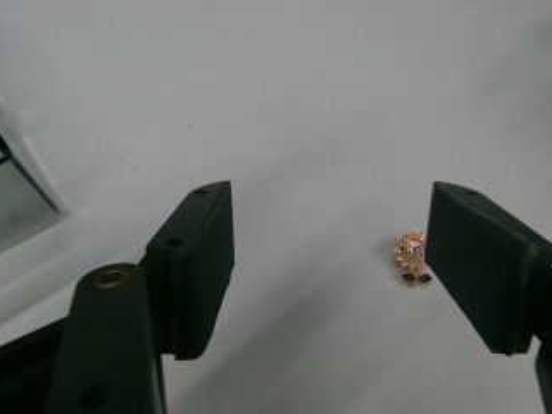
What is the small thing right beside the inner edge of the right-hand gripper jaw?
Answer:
A gold flower-shaped ornament, like a brooch
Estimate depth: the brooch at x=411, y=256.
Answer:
14.3 cm
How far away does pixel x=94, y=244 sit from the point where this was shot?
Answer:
14.0 cm
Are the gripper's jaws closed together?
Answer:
No, they are open.
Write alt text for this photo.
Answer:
A small gold flower-shaped ornament lies on a pale surface between the open black jaws of a gripper.
